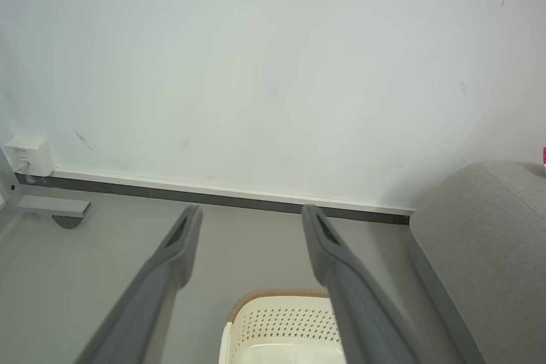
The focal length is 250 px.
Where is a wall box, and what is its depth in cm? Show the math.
Position in the image: (29, 156)
Endpoints: (28, 175), (31, 137)
Span in pixels = √((31 - 28)² + (175 - 137)²) = 38 px
Actual span ≈ 10.5 cm
Distance = focal length × actual span / span in pixels = 250 × 10.5 / 38 = 69.1 cm
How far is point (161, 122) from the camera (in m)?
0.62
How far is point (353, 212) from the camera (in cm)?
79.9
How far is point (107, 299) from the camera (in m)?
0.53
